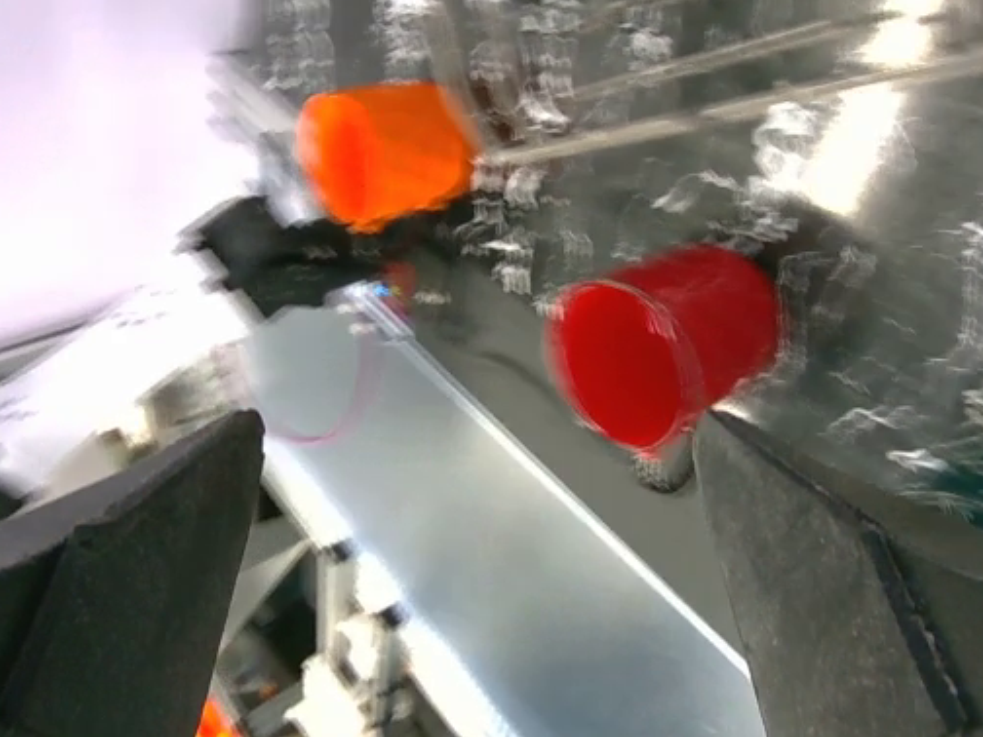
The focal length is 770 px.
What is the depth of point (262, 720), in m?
2.003
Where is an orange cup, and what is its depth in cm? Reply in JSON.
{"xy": [389, 151], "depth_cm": 47.7}
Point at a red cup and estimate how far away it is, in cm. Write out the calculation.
Location: (693, 293)
Opposite edges: (570, 399), (758, 269)
Apparent size = √((758 - 570)² + (399 - 269)²) = 229 px
True size ≈ 11.6 cm
Depth = focal length × true size / apparent size = 770 × 11.6 / 229 = 39.0 cm
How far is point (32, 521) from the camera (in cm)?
8.9
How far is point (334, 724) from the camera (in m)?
1.039
